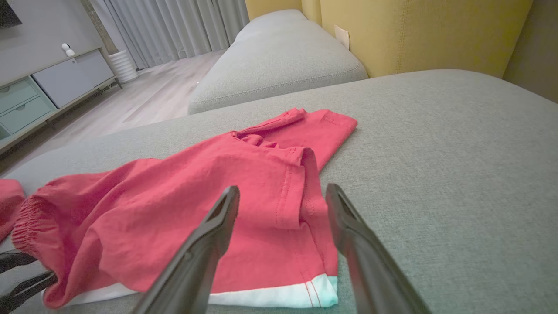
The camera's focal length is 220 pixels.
So which is further, the point at (468,279) or the point at (449,146)? Answer: The point at (449,146) is more distant.
dist the point at (468,279) to the point at (430,56)? Answer: Straight line: 53.8 cm.
depth from camera for the point at (116,189) Answer: It's about 20.1 cm away.
